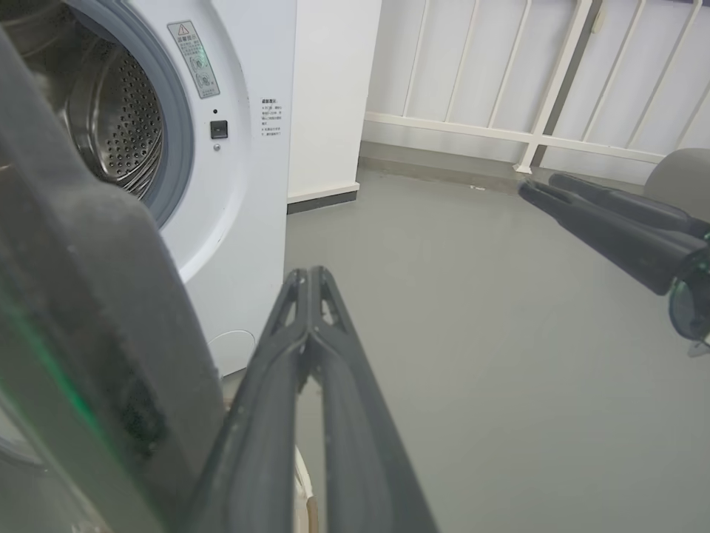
**How far is the spot at pixel [492, 394] from me, looking through this camera? (in inches) Roughly is fine. Return JSON.**
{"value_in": 30}

**The spot at pixel [312, 255] is further than the spot at pixel [670, 488] by how much? (in inches) Roughly is fine. Return JSON.**
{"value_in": 17}

**Could you figure out which of the spot at pixel [331, 77] and the spot at pixel [376, 112] is farther away? Return JSON.**
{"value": "spot at pixel [376, 112]"}

**Please report how much more distance separates the camera from the spot at pixel [521, 172] than from the spot at pixel [552, 229]. (in inches) Roughly is fine. Return JSON.**
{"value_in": 10}

**What's the as-the-crow-flies distance from the spot at pixel [552, 229] to the spot at pixel [521, 172]? (in inches) Roughly is fine. Return JSON.**
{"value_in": 15}

